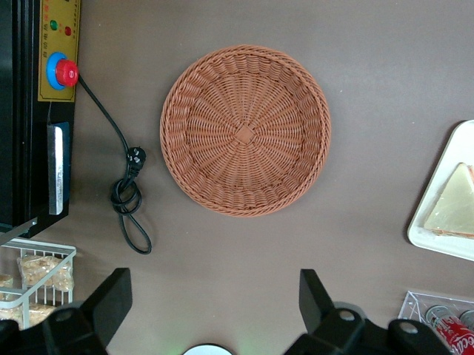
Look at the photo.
Query: Where along the depth axis is the basket at (246, 130), counting from the camera?
Result: about 20.8 inches
Query: You're trying to reach the basket at (246, 130). Move left or right?
Result: right
Query: How much do I need to move up or down, in my own frame, to center the gripper on the basket at (246, 130)?
Result: 3.3 inches up
